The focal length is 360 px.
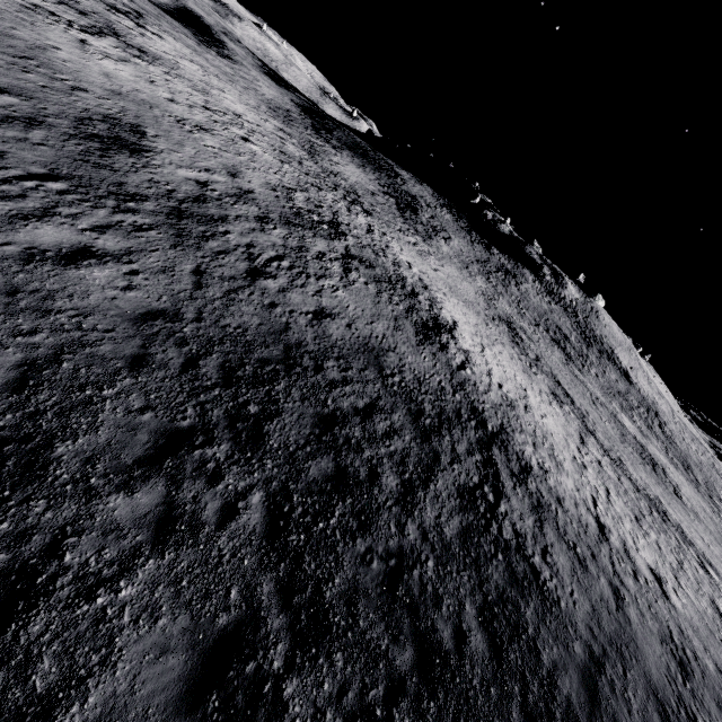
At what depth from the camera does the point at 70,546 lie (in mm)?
5875

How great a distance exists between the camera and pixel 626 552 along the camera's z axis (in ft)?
50.4

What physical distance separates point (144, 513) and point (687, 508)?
4551cm

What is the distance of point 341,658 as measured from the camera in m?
6.67

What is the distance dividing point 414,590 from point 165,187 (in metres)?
16.8

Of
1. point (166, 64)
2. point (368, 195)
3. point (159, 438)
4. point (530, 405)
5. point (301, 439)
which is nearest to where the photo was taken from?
point (159, 438)

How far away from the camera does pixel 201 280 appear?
12258 millimetres

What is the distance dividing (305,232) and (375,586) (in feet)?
56.6

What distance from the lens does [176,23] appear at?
50.8 metres

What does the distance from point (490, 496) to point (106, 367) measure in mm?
11997

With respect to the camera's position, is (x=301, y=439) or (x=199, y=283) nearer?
(x=301, y=439)

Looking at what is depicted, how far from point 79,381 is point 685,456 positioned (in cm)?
7229

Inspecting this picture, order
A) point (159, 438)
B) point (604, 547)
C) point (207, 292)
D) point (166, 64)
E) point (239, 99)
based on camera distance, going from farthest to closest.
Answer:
1. point (239, 99)
2. point (166, 64)
3. point (604, 547)
4. point (207, 292)
5. point (159, 438)

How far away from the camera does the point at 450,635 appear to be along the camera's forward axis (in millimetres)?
8016

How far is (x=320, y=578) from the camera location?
24.7ft

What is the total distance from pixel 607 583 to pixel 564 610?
3561 mm

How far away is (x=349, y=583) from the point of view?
304 inches

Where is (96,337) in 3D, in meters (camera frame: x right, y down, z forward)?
(-6.40, -0.56, 8.73)

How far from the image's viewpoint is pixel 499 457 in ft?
48.6

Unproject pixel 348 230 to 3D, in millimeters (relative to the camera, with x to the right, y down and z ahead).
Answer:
(-914, -9176, 25422)

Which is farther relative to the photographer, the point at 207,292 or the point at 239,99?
the point at 239,99

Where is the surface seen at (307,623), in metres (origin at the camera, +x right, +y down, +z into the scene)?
(-1.01, 4.94, 6.80)
